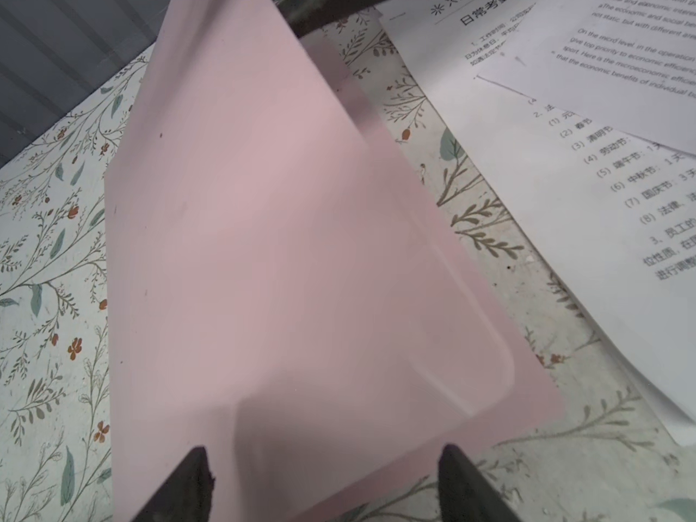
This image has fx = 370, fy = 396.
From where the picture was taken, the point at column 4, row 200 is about 0.427 m away.
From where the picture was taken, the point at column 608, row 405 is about 0.160 m away.
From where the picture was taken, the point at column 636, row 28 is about 0.218 m away.
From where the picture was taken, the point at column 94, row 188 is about 0.363 m away.
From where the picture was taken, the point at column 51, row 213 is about 0.375 m away.
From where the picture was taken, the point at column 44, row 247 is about 0.355 m away.
